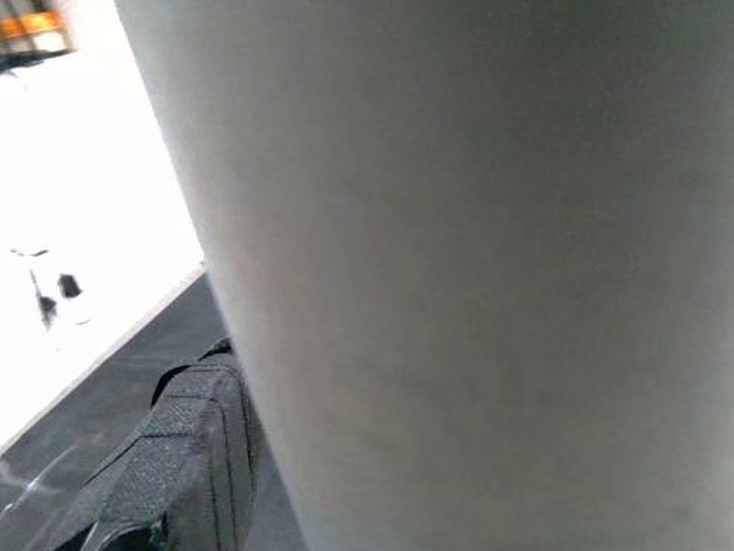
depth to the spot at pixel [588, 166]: 3.9 cm
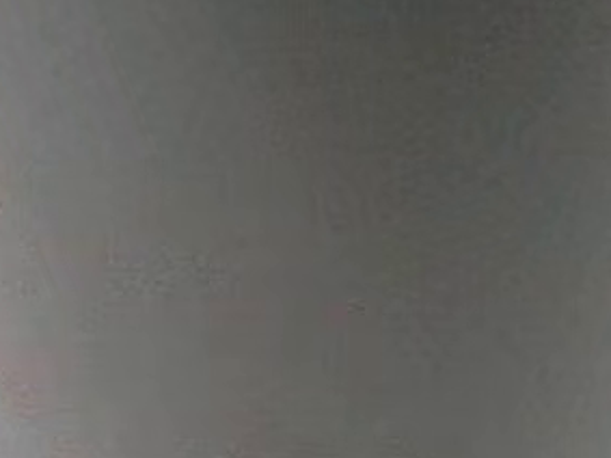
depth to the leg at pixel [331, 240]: 4.3 cm
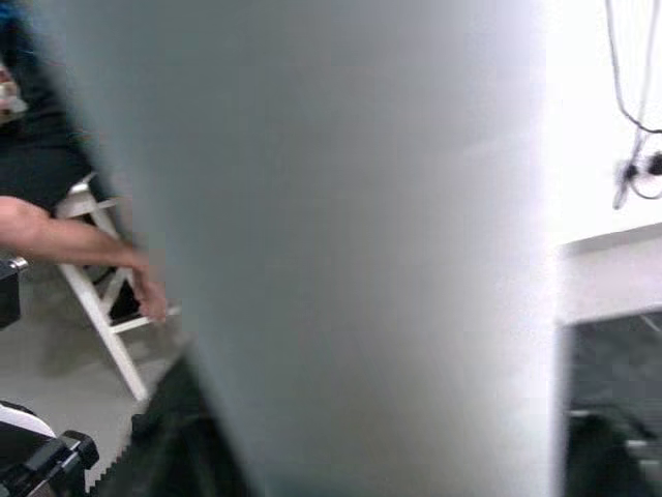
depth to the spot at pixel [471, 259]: 4.6 cm
